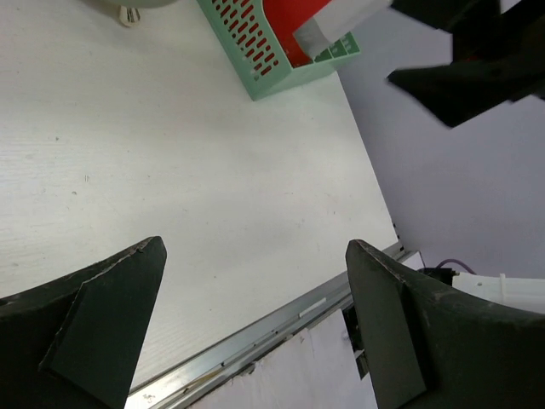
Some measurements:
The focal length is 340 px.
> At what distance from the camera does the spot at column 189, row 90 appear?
Estimated at 45.7 cm.
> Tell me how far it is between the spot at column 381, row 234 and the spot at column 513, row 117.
Somewhere around 35.9 cm.
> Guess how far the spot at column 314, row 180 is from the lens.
Roughly 61.1 cm.
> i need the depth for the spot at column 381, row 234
Its depth is about 73.4 cm.
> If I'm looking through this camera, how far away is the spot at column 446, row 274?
52.4 cm from the camera.
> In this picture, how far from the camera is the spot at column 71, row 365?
Its depth is about 8.1 cm.
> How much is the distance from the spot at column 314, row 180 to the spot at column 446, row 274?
Straight line: 26.6 cm.
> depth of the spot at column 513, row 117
Looks like 67.9 cm.
